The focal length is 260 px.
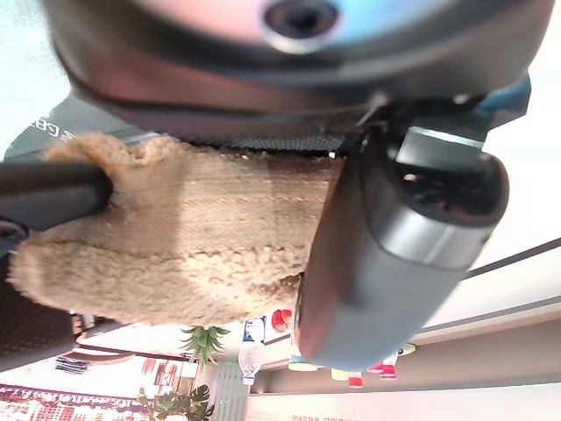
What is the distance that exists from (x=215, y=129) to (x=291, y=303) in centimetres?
6.8

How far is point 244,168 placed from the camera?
82mm

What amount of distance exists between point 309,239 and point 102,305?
0.076m

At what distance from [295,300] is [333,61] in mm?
79

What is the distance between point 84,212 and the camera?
8.3 centimetres

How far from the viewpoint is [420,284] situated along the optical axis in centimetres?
6.4

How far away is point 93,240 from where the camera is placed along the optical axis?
9.0 cm

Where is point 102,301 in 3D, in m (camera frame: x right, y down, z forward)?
(-0.068, 0.028, 0.093)

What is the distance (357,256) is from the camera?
6.7 centimetres

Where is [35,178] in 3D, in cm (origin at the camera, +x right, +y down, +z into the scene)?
(-7.1, -1.2, 7.1)

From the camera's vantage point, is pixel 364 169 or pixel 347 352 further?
pixel 347 352

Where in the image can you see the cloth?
[176, 237]

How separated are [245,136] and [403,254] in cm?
5.0

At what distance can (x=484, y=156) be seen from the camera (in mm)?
61

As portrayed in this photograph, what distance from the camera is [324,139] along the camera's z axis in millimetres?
72

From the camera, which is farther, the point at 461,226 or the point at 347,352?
the point at 347,352

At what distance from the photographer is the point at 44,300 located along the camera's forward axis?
0.091 m
